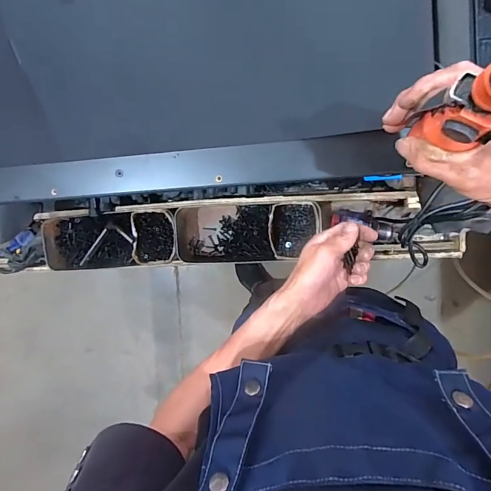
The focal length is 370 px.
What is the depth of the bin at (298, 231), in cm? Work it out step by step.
Edges: (294, 202), (294, 259)
Physical size ≈ 12.2 cm
Apparent size = 259 - 202 = 57 px
Distance = focal length × physical size / apparent size = 370 × 12.2 / 57 = 79.2 cm
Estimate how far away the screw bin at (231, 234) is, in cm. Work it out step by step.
Edges: (177, 237), (269, 233)
Physical size ≈ 20.9 cm
Apparent size = √((269 - 177)² + (237 - 233)²) = 92 px
Distance = focal length × physical size / apparent size = 370 × 20.9 / 92 = 84.1 cm
